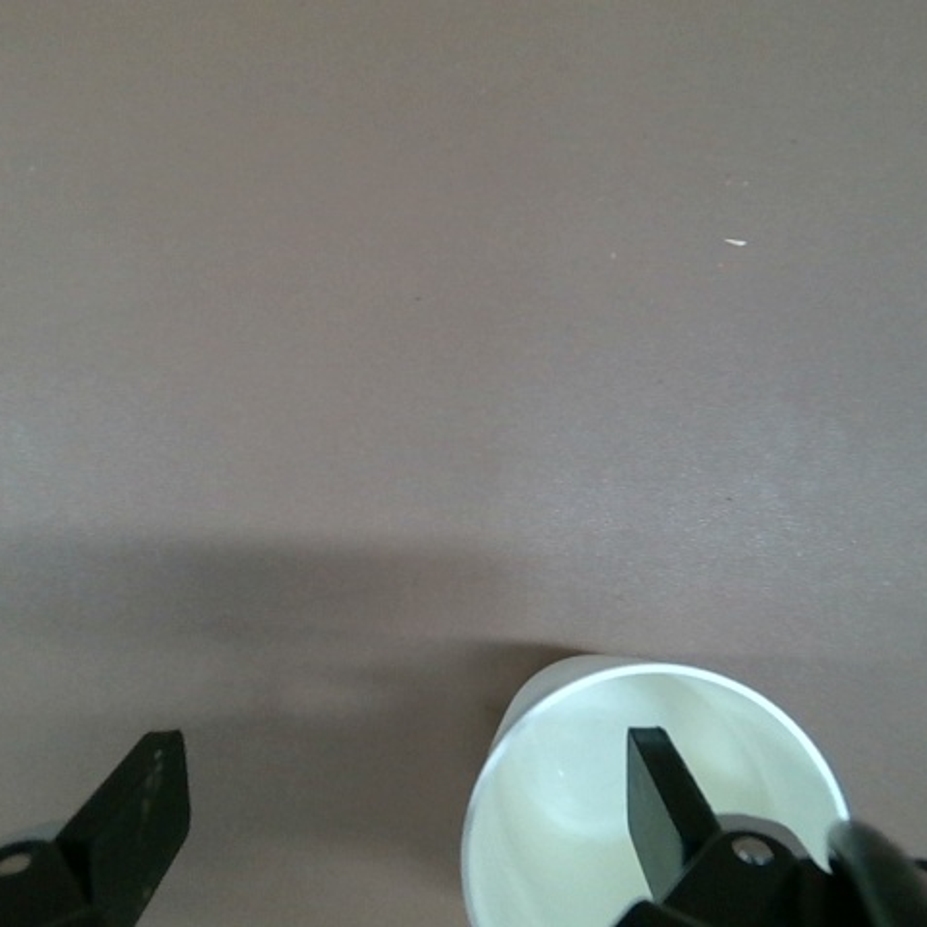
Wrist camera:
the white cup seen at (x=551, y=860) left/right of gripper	right
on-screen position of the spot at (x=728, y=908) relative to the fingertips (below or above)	below
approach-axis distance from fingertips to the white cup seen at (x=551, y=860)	3.4cm
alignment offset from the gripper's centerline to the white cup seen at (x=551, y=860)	3.8cm to the right, 5.3cm down
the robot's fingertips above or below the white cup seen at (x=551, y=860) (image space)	above
